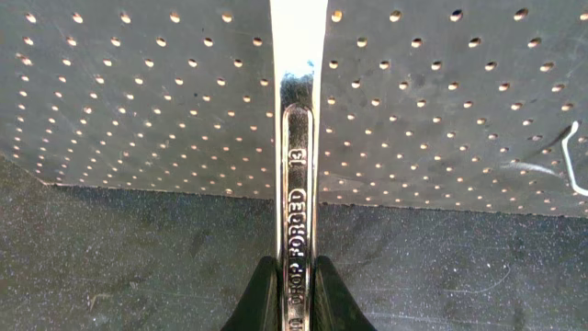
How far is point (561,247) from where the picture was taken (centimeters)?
I'd estimate 25.2 cm.
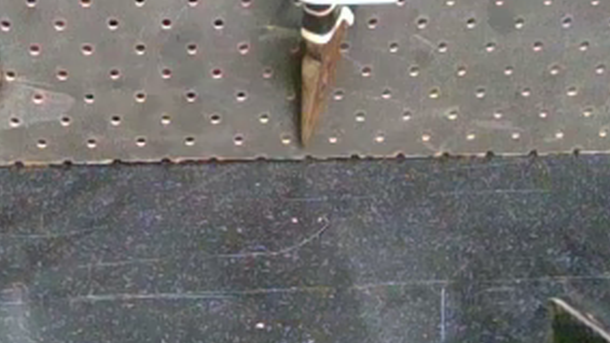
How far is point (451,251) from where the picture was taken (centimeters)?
I'd estimate 35.1 cm.
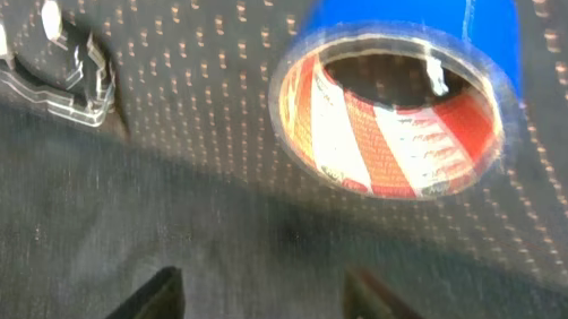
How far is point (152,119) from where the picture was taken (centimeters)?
I'd estimate 27.4 cm.
